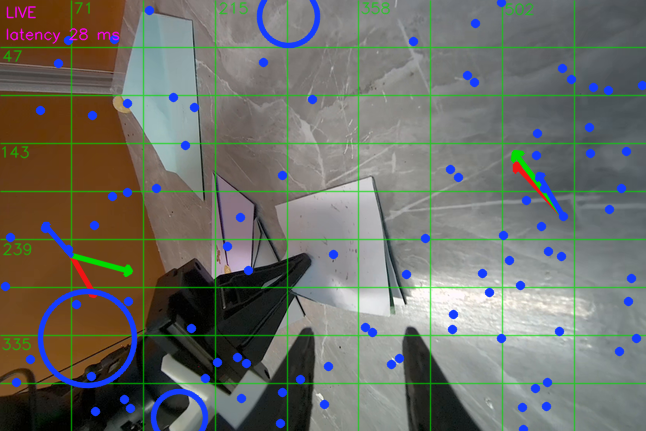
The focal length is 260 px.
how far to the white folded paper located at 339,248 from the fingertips 0.116 m.
